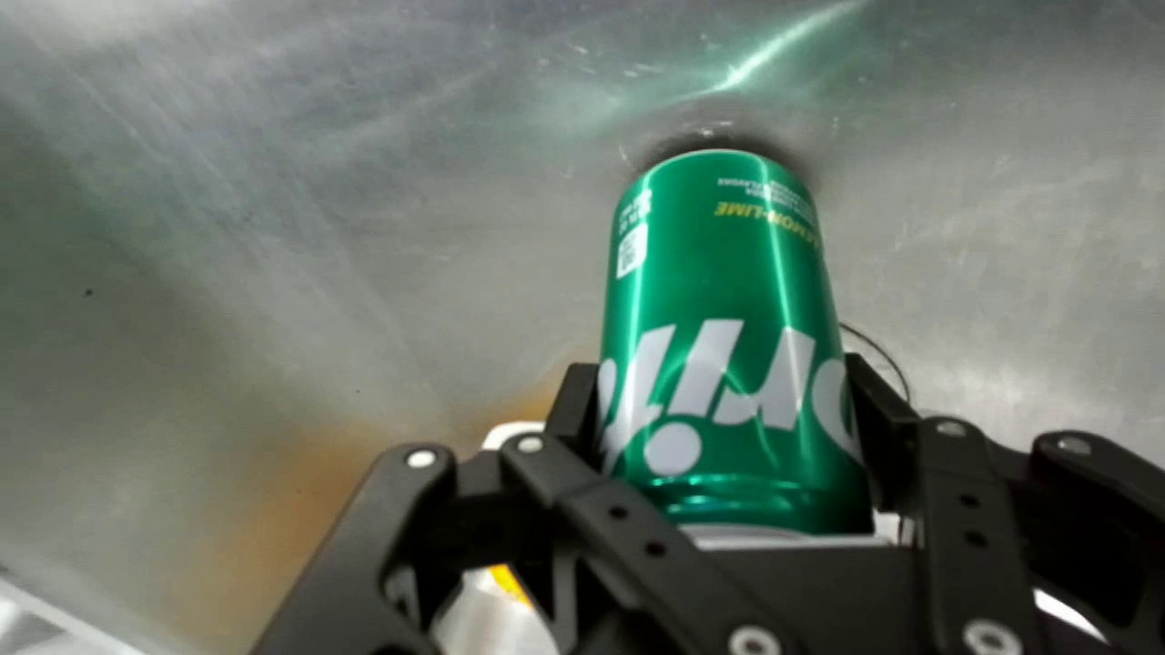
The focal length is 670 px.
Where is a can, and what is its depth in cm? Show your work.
Pixel: (719, 272)
Edge pixels: (600, 362), (840, 335)
Size in pixels = √((840 − 600)² + (362 − 335)²) = 242 px
Actual size ≈ 4.9 cm
Distance from the camera = focal length × actual size / size in pixels = 670 × 4.9 / 242 = 13.6 cm
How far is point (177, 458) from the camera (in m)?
0.212
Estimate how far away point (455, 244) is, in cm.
21.3
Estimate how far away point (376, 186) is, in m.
0.202
